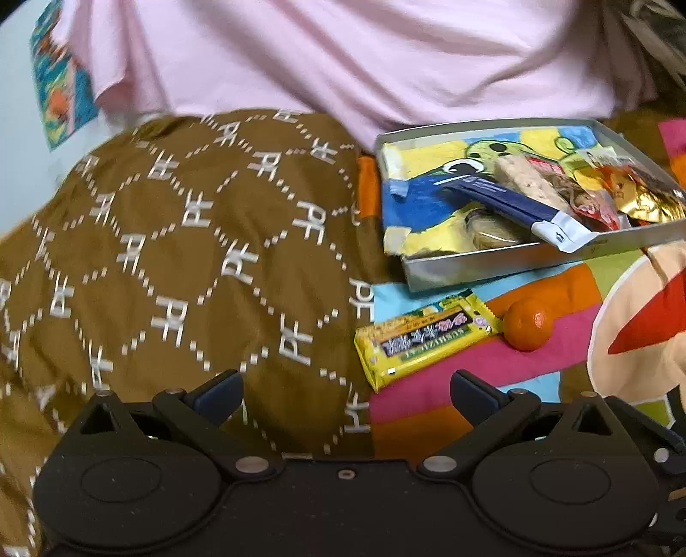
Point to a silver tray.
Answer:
[493, 263]

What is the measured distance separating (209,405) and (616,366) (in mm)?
276

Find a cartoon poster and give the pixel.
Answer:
[55,90]

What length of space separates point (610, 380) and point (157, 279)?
36.4cm

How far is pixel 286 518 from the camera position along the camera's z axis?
0.043m

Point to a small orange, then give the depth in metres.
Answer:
(528, 323), 0.189 metres

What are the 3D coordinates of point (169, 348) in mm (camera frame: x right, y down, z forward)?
(-128, 38, 205)

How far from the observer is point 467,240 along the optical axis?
0.266 meters

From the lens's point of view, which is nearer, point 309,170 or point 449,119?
point 309,170

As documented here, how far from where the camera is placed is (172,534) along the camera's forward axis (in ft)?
0.108

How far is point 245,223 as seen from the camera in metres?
0.245

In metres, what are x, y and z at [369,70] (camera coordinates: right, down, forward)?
(0.030, -0.300, 0.351)

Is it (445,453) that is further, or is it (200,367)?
(200,367)

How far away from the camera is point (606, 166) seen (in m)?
0.268

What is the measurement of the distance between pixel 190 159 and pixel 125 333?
0.181m

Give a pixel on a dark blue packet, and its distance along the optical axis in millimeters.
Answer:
[510, 205], 240 millimeters

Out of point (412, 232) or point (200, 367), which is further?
point (412, 232)

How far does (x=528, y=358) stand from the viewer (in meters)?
0.196

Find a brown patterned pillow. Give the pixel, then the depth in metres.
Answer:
(192, 257), 0.238 metres

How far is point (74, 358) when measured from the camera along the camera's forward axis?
17.6 cm

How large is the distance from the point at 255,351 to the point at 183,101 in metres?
0.380

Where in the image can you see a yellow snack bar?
[424,336]

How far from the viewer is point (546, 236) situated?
0.640 ft
